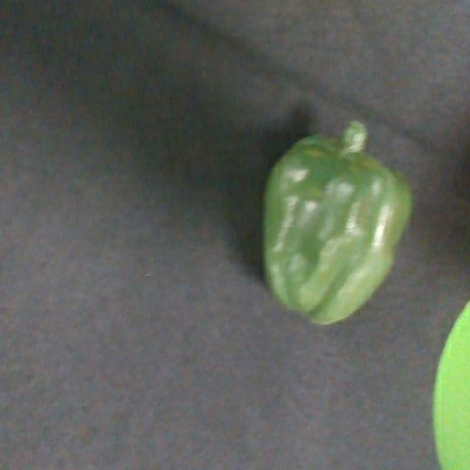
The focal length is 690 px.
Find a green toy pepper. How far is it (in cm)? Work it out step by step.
Location: (338, 208)
Opposite edges: (265, 273), (396, 173)
Apparent size = √((396 − 265)² + (273 − 173)²) = 165 px
True size ≈ 5.3 cm
Depth = focal length × true size / apparent size = 690 × 5.3 / 165 = 22.2 cm
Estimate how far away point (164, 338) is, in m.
0.256
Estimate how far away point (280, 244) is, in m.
0.222
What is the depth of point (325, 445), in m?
0.254
